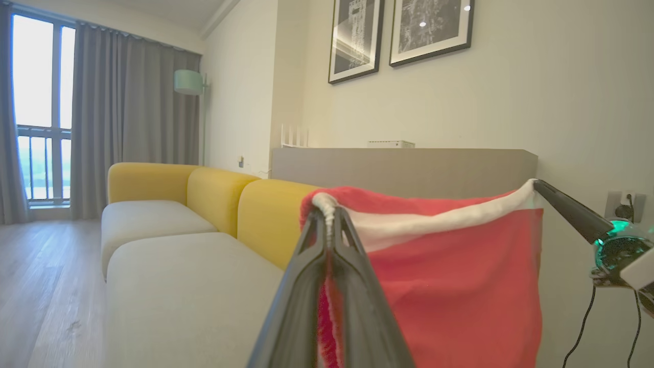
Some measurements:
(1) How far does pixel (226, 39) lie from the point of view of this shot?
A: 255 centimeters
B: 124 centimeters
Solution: A
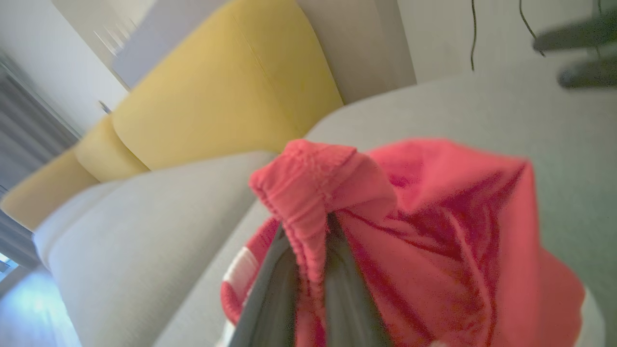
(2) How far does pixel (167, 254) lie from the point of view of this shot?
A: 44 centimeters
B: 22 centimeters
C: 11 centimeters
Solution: A
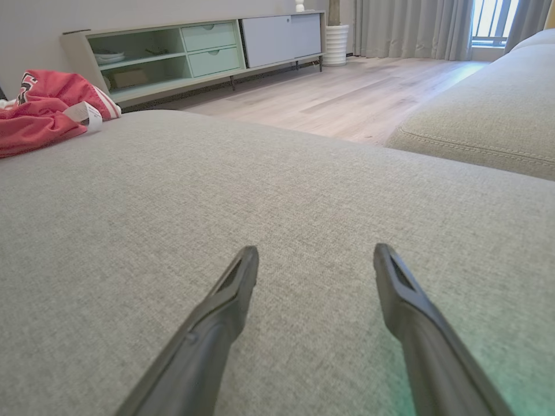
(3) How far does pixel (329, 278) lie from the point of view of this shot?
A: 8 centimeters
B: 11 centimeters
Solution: B
